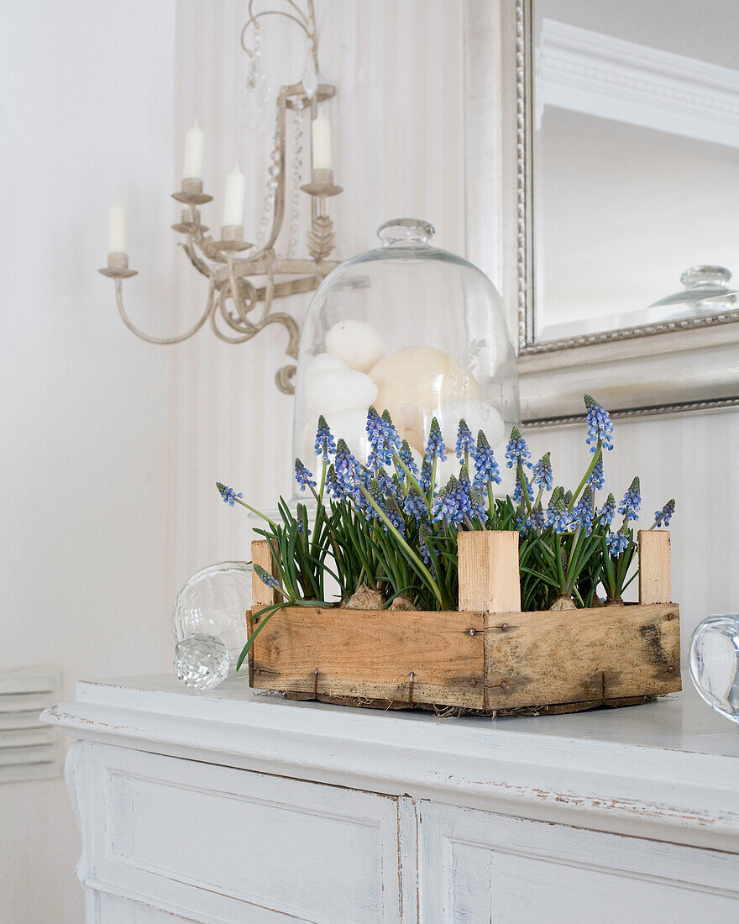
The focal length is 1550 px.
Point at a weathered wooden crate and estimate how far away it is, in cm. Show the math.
Position in the image: (477, 645)
Opposite edges: (251, 653), (676, 634)
Apparent span = sqrt((676 - 251)^2 + (653 - 634)^2) = 425 px
Physical span ≈ 34.4 cm
Distance = focal length * physical span / apparent span = 1550 * 34.4 / 425 = 125.5 cm
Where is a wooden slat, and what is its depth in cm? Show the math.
Position in the image: (374, 655)
Opposite edges: (254, 649), (483, 661)
Apparent span = sqrt((483 - 254)^2 + (661 - 649)^2) = 229 px
Physical span ≈ 18.8 cm
Distance = focal length * physical span / apparent span = 1550 * 18.8 / 229 = 127.2 cm
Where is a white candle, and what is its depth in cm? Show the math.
Position in the image: (234, 196)
Opposite edges: (233, 223), (237, 160)
Apparent span = sqrt((237 - 233)^2 + (223 - 160)^2) = 63 px
Physical span ≈ 8.2 cm
Distance = focal length * physical span / apparent span = 1550 * 8.2 / 63 = 201.7 cm
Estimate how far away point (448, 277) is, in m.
1.582
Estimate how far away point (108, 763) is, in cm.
144.9
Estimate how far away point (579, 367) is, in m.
1.696
